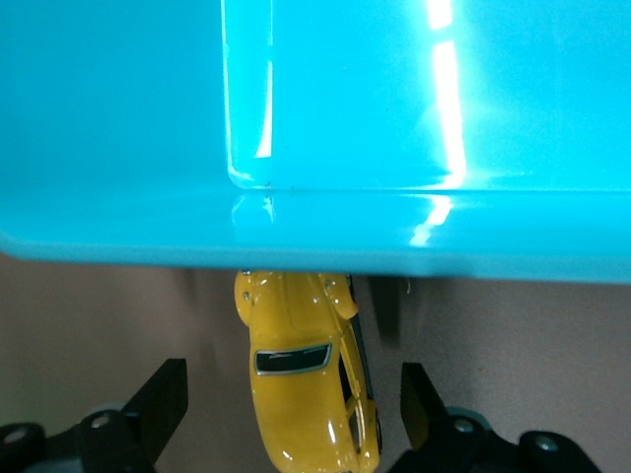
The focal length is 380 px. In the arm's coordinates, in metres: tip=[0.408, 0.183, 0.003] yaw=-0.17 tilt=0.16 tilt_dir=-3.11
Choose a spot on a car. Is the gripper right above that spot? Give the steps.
Car: at (307, 394)
Where the gripper would land: (294, 385)
Error right in the image ≈ 0.009 m
Error up in the image ≈ 0.008 m (as if seen from straight overhead; perspective puts the point's pixel below the landing spot)
Image right, in the arm's axes = (cos(yaw), sin(yaw)) = (cos(-0.17), sin(-0.17)) = (0.986, -0.169)
Image up, in the arm's axes = (-sin(yaw), cos(yaw)) = (0.169, 0.986)
Move = error right * image right + error up * image up = 0.009 * (0.986, -0.169) + 0.008 * (0.169, 0.986) = (0.010, 0.006) m
Target = tip + move = (0.408, 0.183) + (0.010, 0.006) = (0.418, 0.189) m
Distance to move = sqrt(0.010^2 + 0.006^2) = 0.012 m
Lined up (within 0.02 m)? 0.012 < 0.02, so yes
